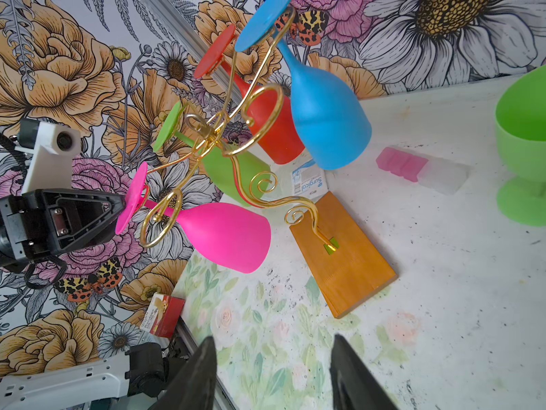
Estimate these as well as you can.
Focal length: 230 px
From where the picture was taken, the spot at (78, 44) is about 579 mm away.
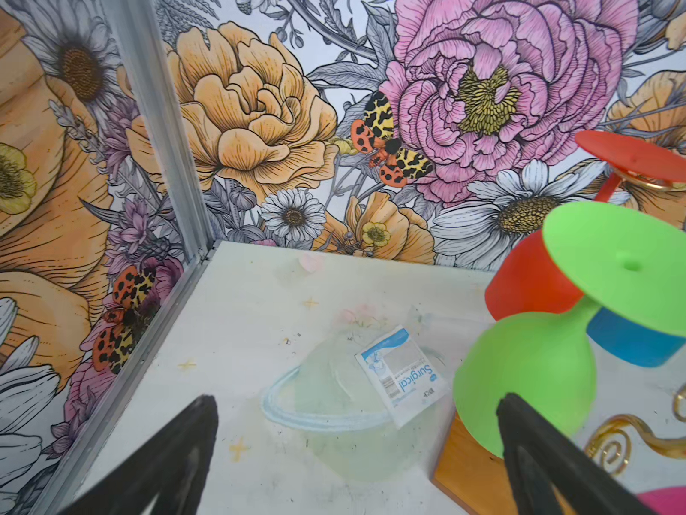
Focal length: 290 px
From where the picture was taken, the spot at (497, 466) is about 339 mm away.
